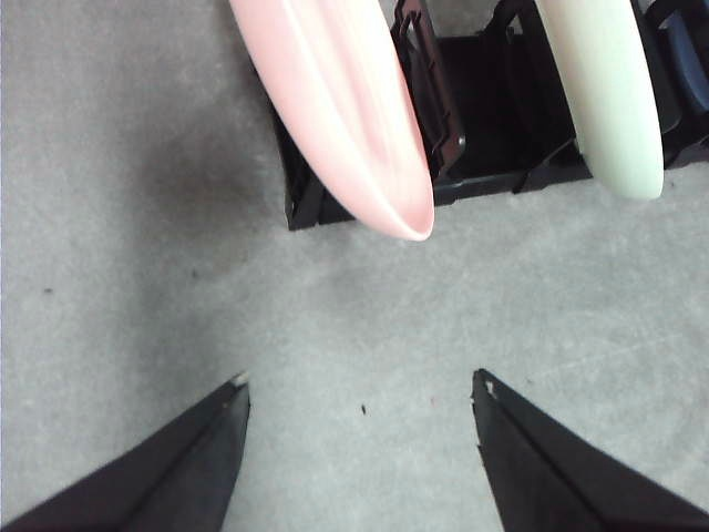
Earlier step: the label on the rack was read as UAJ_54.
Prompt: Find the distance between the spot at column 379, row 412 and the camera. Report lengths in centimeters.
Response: In camera coordinates, the spot at column 379, row 412 has a depth of 29.7 cm.

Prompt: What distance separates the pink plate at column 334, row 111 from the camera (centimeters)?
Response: The pink plate at column 334, row 111 lies at roughly 16.3 cm from the camera.

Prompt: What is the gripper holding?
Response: Nothing.

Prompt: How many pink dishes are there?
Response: There is one pink dish.

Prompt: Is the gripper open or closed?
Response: The gripper is open.

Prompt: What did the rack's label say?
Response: UAJ_54

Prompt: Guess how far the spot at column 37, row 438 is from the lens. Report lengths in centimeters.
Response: The spot at column 37, row 438 has a depth from the camera of 25.0 cm.

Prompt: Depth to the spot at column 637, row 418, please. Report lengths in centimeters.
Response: The spot at column 637, row 418 appears at a camera distance of 33.7 cm.

